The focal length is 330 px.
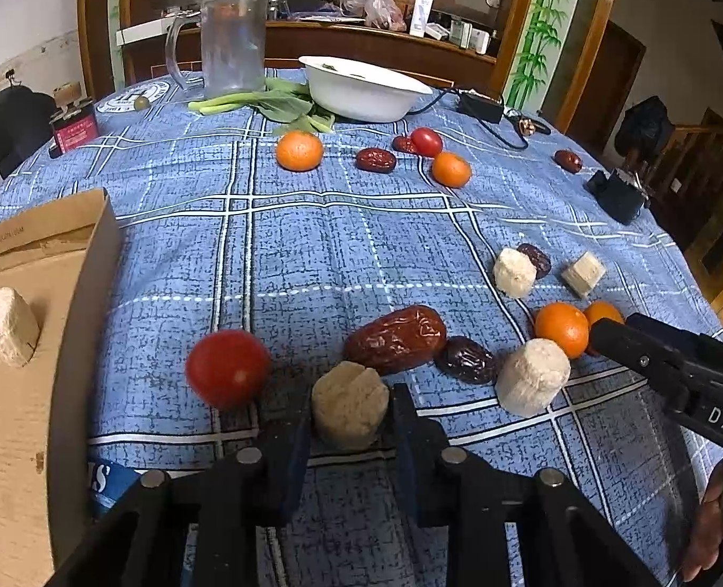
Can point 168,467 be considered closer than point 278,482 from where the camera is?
No

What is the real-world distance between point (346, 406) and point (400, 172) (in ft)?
0.687

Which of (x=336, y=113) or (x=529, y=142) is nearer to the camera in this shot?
(x=336, y=113)

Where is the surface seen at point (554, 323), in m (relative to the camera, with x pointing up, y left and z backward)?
(-0.015, -0.100, -0.147)

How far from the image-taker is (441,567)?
0.086 m

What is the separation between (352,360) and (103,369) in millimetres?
115

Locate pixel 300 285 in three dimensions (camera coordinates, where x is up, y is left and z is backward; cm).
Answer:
(0.4, 3.1, -16.2)

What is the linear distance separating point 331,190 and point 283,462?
0.186 meters

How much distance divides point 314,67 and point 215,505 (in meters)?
0.335

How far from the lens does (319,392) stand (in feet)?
0.361

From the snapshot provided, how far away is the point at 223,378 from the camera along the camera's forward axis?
10.5 centimetres

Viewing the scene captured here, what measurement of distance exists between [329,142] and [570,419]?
27.3 centimetres

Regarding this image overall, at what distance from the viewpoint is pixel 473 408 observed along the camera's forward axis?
133 mm

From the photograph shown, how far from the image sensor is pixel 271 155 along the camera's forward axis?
0.801 ft

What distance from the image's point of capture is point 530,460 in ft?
0.389

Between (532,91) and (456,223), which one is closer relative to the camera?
(456,223)

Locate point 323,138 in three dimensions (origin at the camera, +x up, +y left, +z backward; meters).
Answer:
(0.139, 0.033, -0.267)

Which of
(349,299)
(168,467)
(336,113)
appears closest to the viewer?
(168,467)

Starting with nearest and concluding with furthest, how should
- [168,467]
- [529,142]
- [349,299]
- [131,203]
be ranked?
[168,467] → [349,299] → [131,203] → [529,142]

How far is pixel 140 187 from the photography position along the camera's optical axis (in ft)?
0.651

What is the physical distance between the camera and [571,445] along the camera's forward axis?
0.124 meters

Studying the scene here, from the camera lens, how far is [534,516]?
5.6 centimetres

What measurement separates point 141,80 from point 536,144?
1.211 m
